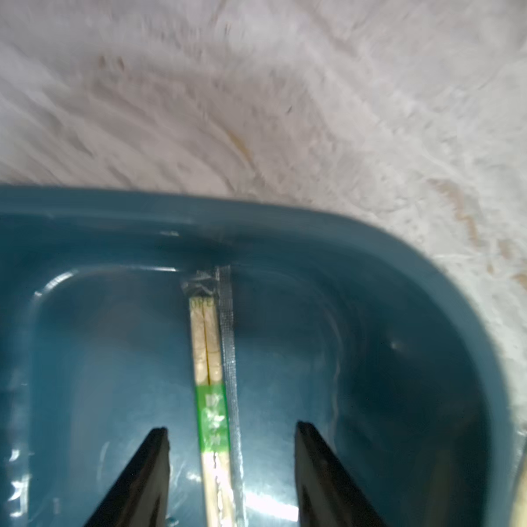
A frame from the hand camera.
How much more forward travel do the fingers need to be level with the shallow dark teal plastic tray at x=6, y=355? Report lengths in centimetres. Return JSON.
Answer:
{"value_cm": 3.3}
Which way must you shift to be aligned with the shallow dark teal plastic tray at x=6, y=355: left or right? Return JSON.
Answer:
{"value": "left"}
